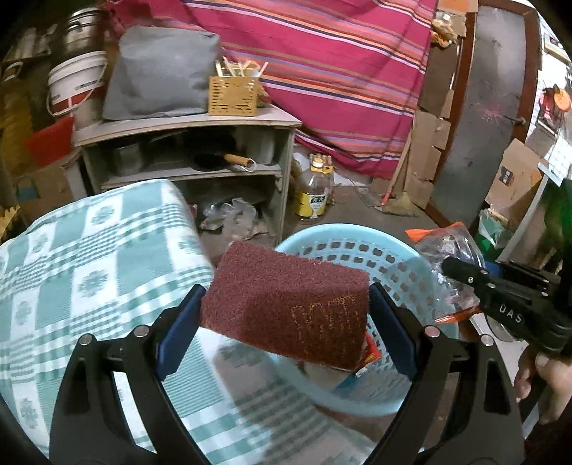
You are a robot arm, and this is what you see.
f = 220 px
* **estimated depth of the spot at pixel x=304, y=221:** 114.4 cm
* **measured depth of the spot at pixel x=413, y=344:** 6.3 cm
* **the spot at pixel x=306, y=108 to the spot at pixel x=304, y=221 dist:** 57.5 cm
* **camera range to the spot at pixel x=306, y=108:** 96.9 cm
